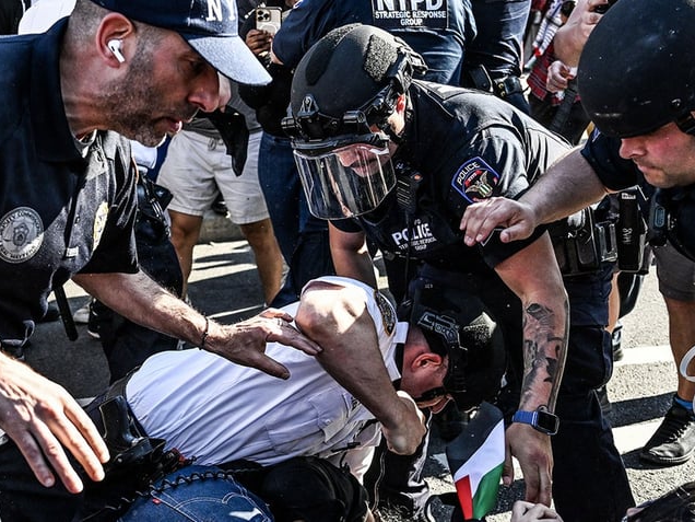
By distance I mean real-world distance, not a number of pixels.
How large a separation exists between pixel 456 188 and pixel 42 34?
117cm

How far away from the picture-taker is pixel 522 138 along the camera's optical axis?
2.99 meters

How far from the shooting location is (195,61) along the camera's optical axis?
7.25ft

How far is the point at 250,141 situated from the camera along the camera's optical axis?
195 inches

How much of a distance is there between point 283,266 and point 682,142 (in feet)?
12.9

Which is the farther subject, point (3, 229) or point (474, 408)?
point (474, 408)

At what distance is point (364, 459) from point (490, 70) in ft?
6.62

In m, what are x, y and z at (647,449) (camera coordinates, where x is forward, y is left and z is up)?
(3.99, -1.22, -0.77)

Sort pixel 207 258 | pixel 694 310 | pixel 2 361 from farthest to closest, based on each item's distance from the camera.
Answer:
1. pixel 207 258
2. pixel 694 310
3. pixel 2 361

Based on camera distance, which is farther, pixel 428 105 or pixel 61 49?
pixel 428 105

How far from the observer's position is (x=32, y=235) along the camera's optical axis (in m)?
2.24

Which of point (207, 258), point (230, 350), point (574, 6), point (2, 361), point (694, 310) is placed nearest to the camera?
point (2, 361)

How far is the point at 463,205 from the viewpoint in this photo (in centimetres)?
277

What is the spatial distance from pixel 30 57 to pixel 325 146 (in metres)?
0.91

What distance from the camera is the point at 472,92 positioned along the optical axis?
3077mm

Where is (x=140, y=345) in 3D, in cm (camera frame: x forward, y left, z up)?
(372, 78, -32)

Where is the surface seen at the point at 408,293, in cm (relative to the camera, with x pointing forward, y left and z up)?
(308, -19, -10)

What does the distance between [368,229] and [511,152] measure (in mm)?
594

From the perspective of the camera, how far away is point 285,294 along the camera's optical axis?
4.14 m

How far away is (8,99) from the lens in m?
2.13

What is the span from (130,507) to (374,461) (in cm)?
106

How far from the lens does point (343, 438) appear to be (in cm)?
286

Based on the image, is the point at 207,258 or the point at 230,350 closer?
the point at 230,350
